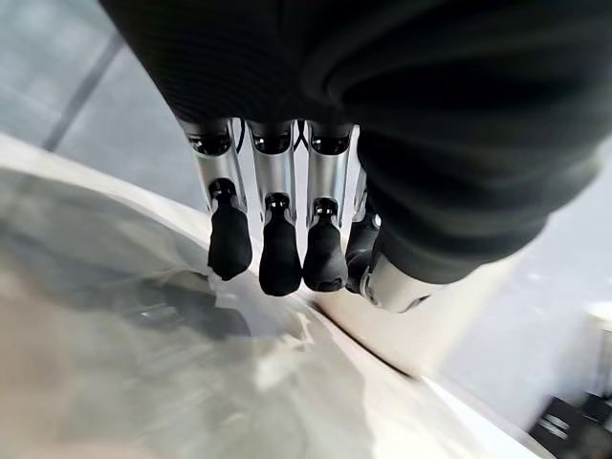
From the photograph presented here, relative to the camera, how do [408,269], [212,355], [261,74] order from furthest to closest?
[212,355]
[408,269]
[261,74]

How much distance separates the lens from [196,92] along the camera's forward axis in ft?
0.215

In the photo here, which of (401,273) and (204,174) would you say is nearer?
(401,273)

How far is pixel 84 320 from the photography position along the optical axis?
0.100 m

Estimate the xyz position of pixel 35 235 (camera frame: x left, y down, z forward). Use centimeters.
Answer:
(11.5, -0.5, 12.5)

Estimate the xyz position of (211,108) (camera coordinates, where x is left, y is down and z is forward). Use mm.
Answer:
(25, -34, 74)

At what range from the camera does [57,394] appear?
0.232 ft

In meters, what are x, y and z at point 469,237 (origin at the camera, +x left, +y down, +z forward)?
(-0.032, -0.002, 0.061)

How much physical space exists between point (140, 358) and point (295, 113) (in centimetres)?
8.8

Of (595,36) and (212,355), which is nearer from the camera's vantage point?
(595,36)

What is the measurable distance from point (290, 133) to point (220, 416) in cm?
11.0

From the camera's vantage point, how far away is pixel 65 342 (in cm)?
8.8

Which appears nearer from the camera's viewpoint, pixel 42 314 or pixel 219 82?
pixel 219 82

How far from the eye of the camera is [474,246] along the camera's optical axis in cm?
6.3

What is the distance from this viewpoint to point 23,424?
6.2 centimetres

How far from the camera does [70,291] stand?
0.112 m

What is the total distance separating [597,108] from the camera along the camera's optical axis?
0.132 ft

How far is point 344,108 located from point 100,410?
8.9 cm

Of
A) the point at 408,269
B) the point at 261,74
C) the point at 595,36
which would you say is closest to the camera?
the point at 595,36

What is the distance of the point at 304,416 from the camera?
0.121m

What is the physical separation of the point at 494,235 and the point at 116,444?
9.8 centimetres

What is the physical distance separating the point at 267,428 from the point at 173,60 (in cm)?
10.9

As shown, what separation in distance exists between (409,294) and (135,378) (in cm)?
8.5
